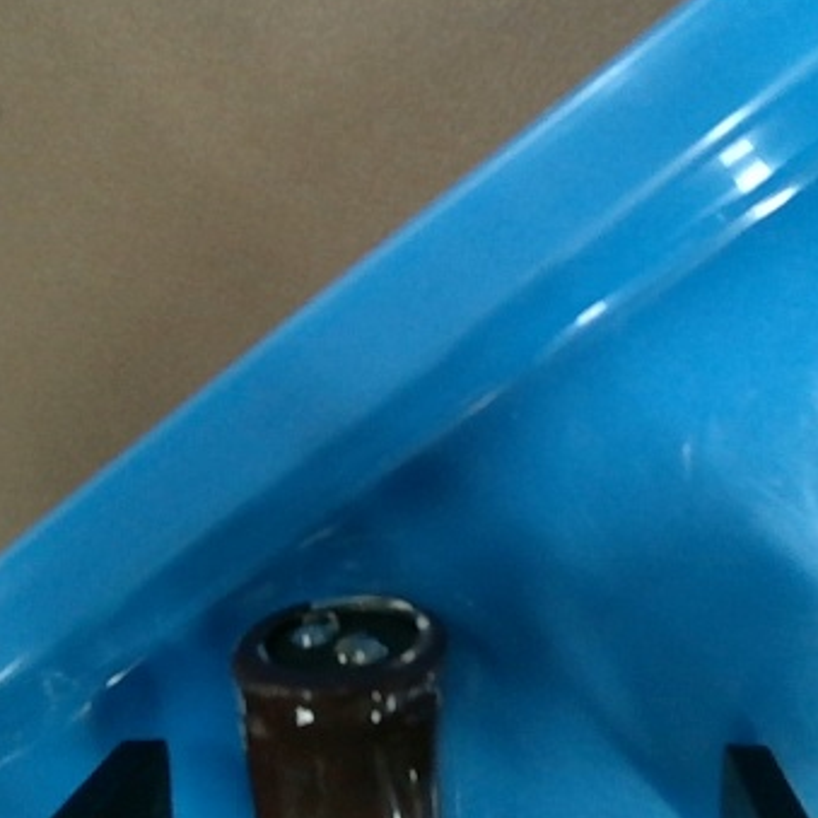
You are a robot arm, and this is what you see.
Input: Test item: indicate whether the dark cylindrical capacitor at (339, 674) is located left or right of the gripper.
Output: left
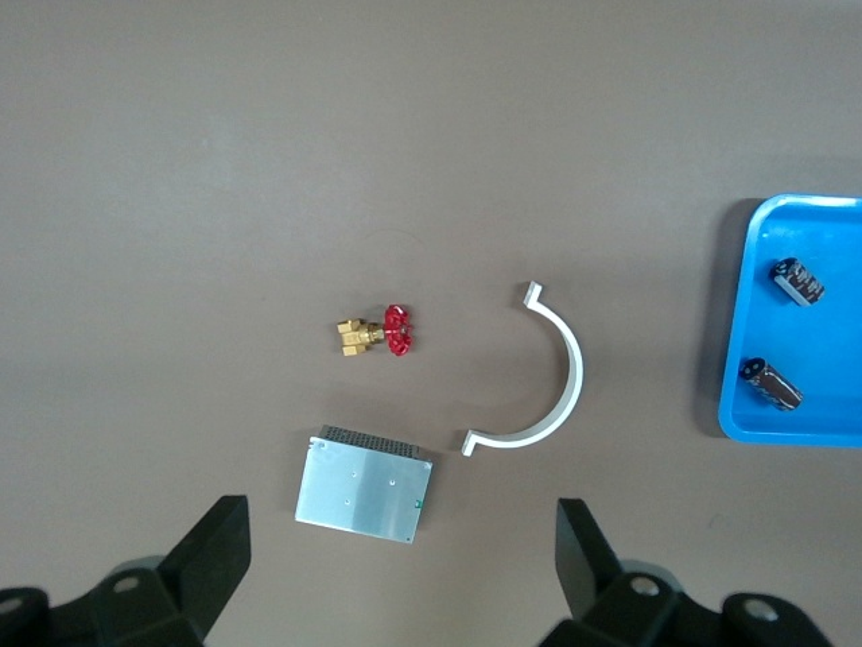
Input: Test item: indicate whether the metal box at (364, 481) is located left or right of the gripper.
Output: left
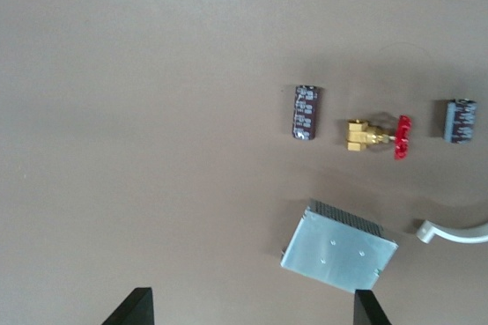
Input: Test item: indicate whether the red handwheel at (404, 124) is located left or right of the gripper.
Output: right
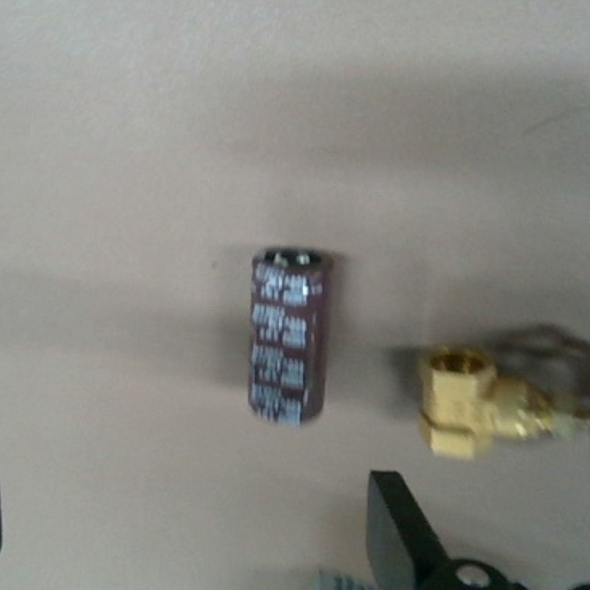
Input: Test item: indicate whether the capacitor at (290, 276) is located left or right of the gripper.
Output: right
